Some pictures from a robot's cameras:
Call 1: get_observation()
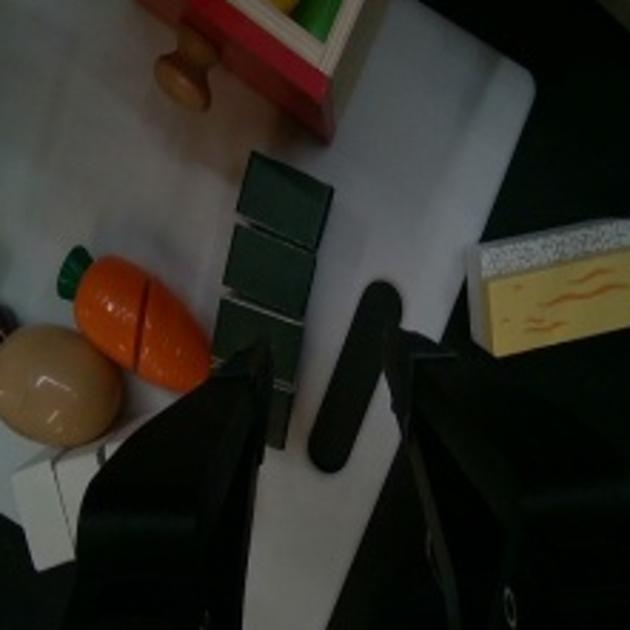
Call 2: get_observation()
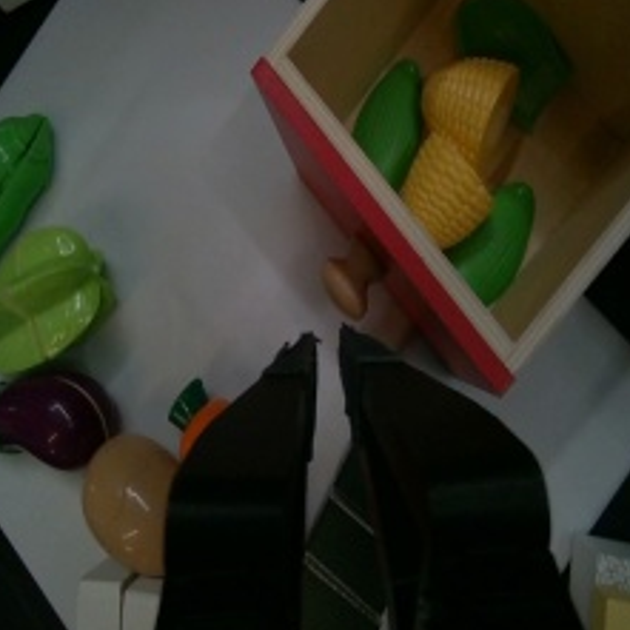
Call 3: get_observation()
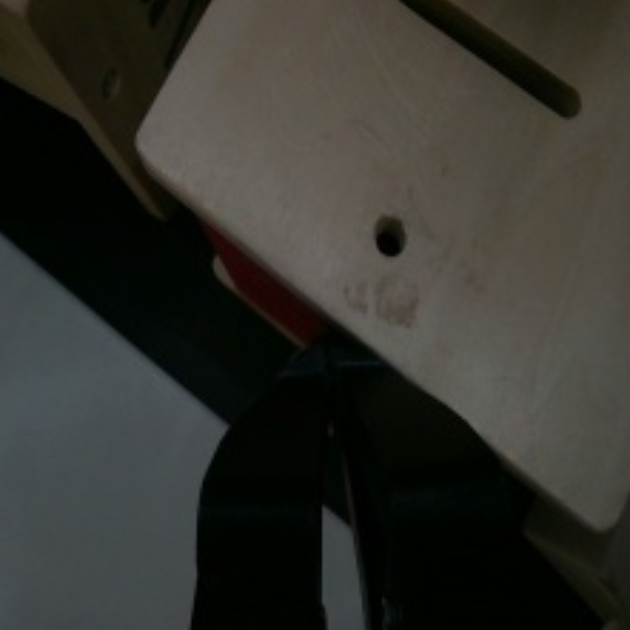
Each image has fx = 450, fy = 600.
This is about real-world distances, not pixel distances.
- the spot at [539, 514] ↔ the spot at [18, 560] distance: 232 mm
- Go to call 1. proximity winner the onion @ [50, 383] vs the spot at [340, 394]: the onion @ [50, 383]
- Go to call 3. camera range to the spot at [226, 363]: 212 mm
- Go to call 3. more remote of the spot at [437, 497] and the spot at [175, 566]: the spot at [175, 566]
